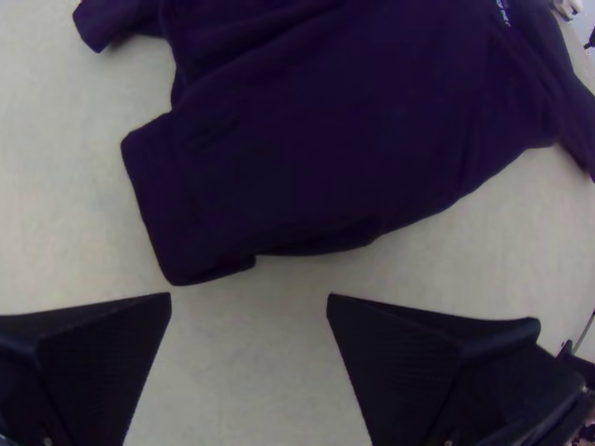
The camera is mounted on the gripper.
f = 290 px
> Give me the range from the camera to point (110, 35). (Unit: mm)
Roughly 120 mm.
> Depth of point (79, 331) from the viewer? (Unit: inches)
Roughly 1.8 in.
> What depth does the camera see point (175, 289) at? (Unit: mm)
Roughly 142 mm.
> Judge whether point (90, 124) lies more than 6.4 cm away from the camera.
Yes.
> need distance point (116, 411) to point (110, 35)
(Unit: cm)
Roughly 19.5 cm.
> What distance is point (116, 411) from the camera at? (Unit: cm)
Roughly 5.7 cm.
